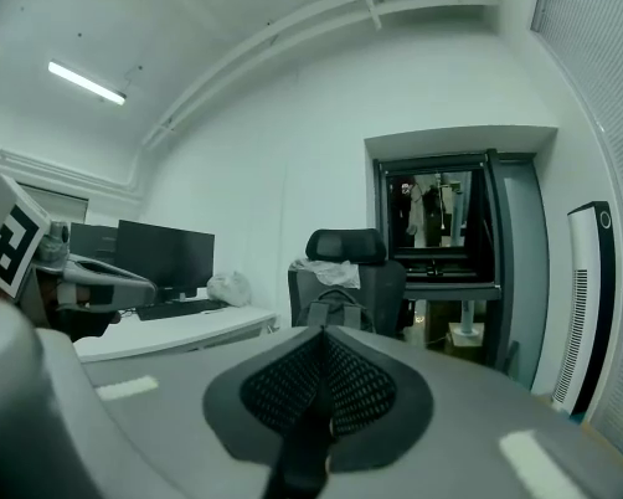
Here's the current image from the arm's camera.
**is point (340, 315) closer than 0.45 meters to the camera
Reply YES or NO.**
NO

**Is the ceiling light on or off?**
The ceiling light is on.

**How far is the bag @ (333, 310) from me, looking through this camera? [m]**
roughly 0.659 meters

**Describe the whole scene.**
This is a wide-angle view of a white-walled room with pipes running along the top of the walls. A white desk with dark screens is on the left, an office chair is near the middle, and a dark-framed opening or rack is set in a recess to the right. Grey gripper parts fill much of the foreground.

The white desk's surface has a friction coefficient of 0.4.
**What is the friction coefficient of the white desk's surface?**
The white desk's surface has a friction coefficient of 0.4.

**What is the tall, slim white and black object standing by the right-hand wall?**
A tower fan or similar air unit

